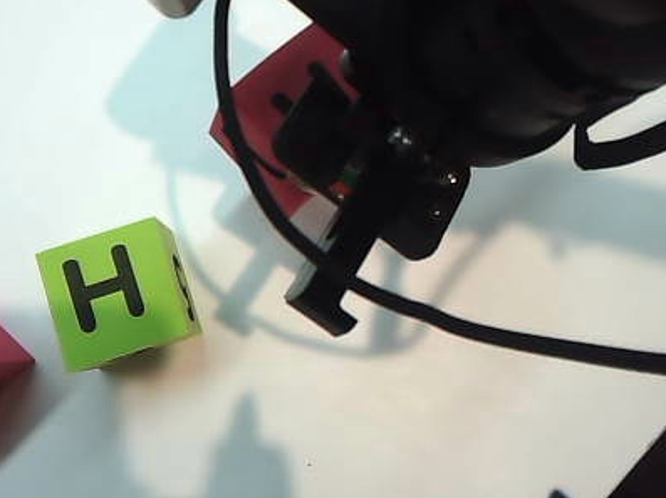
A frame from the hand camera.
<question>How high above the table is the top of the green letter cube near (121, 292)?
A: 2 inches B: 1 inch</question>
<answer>A: 2 inches</answer>
